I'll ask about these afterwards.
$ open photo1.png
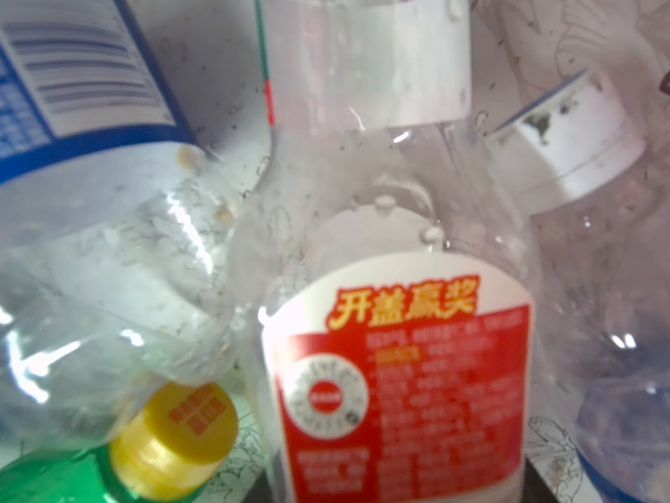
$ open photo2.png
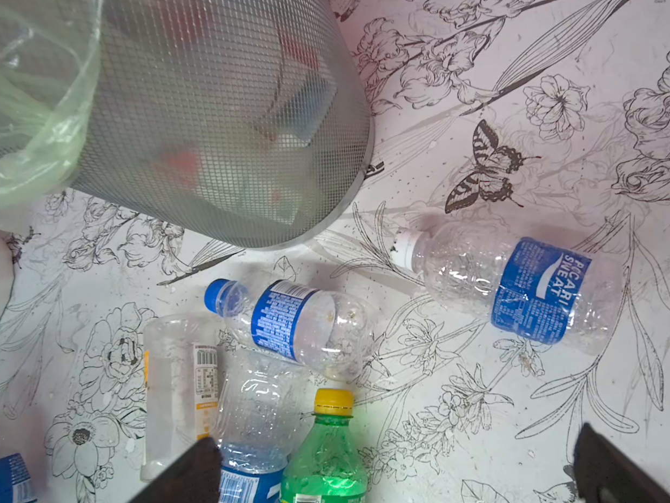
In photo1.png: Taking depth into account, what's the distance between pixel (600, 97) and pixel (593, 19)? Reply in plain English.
Going straight from pixel (600, 97) to pixel (593, 19) covers 5.2 cm.
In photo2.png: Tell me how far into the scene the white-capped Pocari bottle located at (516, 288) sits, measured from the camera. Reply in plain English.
The white-capped Pocari bottle located at (516, 288) is at a depth of 22.3 cm.
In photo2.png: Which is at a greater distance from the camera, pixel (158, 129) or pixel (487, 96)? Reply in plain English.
Of pixel (158, 129) and pixel (487, 96), the one farther from the camera is pixel (487, 96).
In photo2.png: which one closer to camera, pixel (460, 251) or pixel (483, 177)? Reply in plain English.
Of pixel (460, 251) and pixel (483, 177), the camera is closer to pixel (460, 251).
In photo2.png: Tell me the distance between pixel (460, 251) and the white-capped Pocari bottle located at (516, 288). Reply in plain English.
A straight line from pixel (460, 251) to the white-capped Pocari bottle located at (516, 288) would be 4.7 cm long.
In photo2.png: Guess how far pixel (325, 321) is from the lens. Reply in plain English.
The photo places pixel (325, 321) at a depth of 28.3 cm.
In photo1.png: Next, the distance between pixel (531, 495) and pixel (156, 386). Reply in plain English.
The straight-line distance between pixel (531, 495) and pixel (156, 386) is 9.4 cm.
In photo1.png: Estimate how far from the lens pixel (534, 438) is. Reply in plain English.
The camera is separated from pixel (534, 438) by 12.9 cm.
